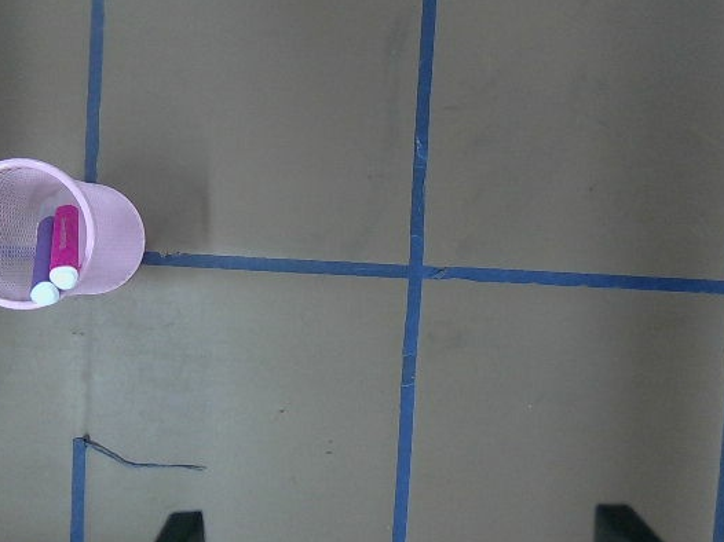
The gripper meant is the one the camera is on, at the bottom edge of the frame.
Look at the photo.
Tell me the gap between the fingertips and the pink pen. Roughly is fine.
about 0.32 m
